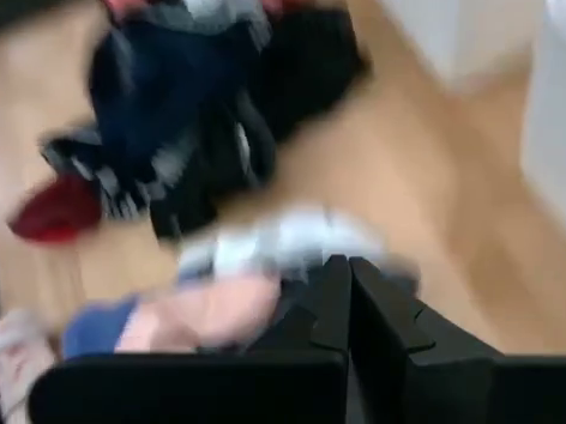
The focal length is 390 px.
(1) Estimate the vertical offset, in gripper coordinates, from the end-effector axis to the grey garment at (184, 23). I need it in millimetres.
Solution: You'd move 90 mm up.
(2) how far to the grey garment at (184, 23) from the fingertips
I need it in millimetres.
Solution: Around 339 mm to the grey garment at (184, 23).
